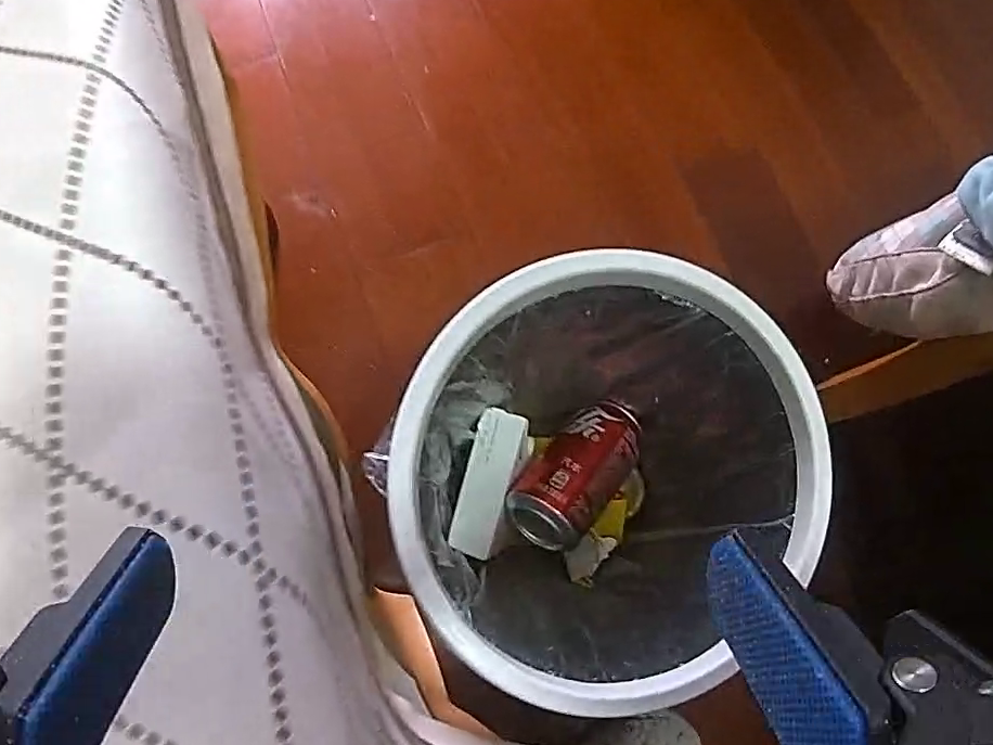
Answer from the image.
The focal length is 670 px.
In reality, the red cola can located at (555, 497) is 0.06 m wide.
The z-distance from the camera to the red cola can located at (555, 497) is 0.46 m.
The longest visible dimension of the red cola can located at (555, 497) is 0.13 m.
